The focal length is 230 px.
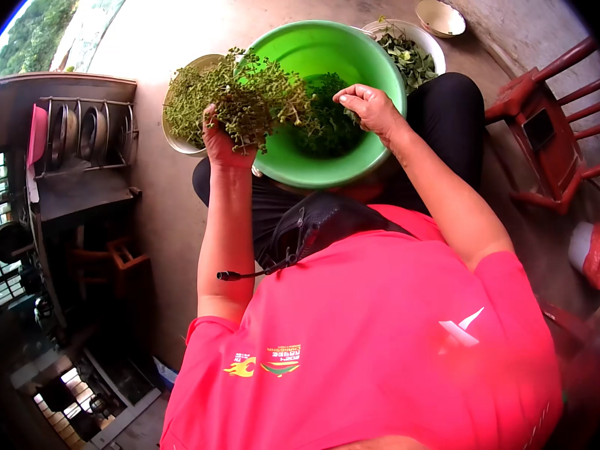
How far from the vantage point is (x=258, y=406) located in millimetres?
135

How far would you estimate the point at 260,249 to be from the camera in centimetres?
48.1

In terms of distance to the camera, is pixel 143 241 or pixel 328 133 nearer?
pixel 328 133

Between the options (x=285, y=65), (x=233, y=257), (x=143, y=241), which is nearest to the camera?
(x=233, y=257)

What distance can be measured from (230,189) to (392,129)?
10.07 inches

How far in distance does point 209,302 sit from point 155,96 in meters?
1.299

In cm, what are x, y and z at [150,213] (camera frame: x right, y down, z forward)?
(-83.3, -6.8, 108.3)

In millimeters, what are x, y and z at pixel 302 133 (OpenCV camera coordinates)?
(6, -240, 572)

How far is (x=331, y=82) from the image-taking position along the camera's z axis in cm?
56.5

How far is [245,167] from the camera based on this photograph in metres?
0.327

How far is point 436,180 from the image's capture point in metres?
0.271

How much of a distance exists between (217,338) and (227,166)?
236 millimetres

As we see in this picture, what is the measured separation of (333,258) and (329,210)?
2.80 inches

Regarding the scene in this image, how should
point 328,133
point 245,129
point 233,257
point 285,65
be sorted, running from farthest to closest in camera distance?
point 328,133
point 285,65
point 233,257
point 245,129

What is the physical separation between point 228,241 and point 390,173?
35.1 centimetres

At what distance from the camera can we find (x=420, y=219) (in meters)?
0.342

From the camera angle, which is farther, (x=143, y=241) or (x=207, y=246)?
(x=143, y=241)

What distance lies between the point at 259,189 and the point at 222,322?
30.1 cm

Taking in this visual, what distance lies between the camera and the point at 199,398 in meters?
0.148

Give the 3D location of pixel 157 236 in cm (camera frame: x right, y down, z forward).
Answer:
(-79.8, 6.3, 111.1)

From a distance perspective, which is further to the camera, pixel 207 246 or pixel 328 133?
pixel 328 133

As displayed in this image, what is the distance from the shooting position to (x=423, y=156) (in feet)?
0.911

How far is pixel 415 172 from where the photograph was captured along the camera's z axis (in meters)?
0.298
